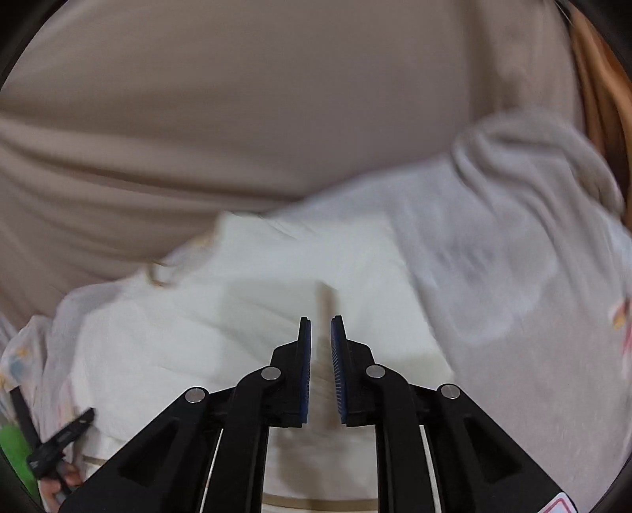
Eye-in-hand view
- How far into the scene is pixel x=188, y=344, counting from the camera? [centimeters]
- 20.9 cm
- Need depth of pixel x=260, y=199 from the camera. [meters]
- 0.343 m
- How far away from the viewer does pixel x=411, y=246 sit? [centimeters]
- 26.1 cm
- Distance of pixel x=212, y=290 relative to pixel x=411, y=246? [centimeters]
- 22.4 cm
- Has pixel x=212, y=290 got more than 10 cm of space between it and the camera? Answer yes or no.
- yes
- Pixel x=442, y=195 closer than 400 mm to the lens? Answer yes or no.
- yes
